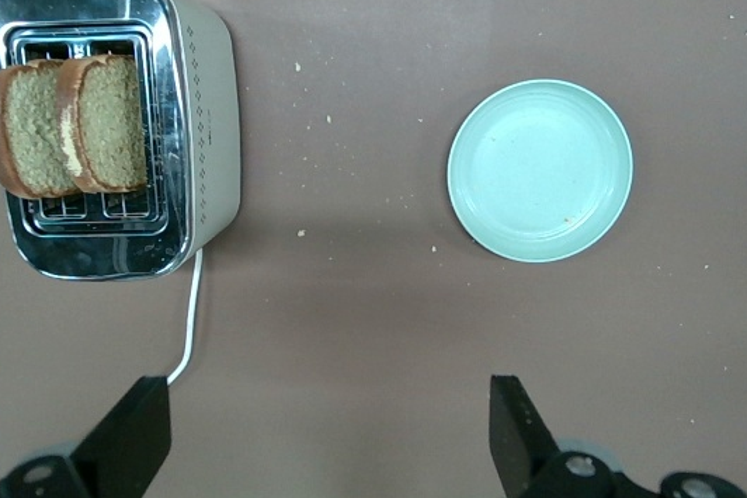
(1) Which direction, right or left, would a robot push the pale green plate at (539,170) to get it to the beige toaster at (205,119)?
1. right
2. left
Solution: 2
(2) In this gripper camera view, is the pale green plate at (539,170) too wide to fit between fingers that open to 380mm?
1. No
2. Yes
Solution: 1
